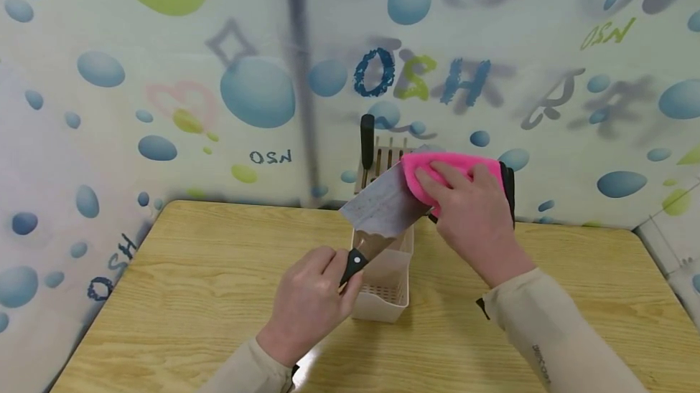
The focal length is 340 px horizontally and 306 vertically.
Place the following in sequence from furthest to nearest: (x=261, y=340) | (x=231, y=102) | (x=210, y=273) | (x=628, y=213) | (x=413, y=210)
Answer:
(x=628, y=213)
(x=210, y=273)
(x=231, y=102)
(x=413, y=210)
(x=261, y=340)

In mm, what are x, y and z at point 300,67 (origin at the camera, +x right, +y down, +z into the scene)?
(-71, -206, 490)

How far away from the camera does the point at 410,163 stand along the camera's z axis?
45.8 centimetres

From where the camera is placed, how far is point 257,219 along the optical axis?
2.354 feet

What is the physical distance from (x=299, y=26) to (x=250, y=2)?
0.067 meters

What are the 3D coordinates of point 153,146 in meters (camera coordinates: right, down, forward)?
(-0.368, -0.104, 0.624)

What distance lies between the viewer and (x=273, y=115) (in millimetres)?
564

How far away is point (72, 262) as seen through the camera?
0.512 meters

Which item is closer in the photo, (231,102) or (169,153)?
(231,102)

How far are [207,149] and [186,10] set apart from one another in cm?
27.0

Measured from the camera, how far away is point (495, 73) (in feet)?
1.635

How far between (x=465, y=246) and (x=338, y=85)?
32.3 centimetres

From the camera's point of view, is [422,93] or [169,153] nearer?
[422,93]

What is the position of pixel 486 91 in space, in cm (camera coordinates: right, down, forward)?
(20.4, -17.5, 52.2)

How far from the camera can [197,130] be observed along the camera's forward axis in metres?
0.602

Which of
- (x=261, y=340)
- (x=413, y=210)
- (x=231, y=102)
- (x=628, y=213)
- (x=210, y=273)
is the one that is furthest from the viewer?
(x=628, y=213)

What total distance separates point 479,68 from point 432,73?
6.5cm

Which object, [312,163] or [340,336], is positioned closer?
[340,336]

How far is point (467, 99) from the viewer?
21.10 inches

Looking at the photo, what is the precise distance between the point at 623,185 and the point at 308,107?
1.826ft

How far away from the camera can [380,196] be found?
0.451 metres

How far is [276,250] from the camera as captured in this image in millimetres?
672

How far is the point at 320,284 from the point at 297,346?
0.253ft
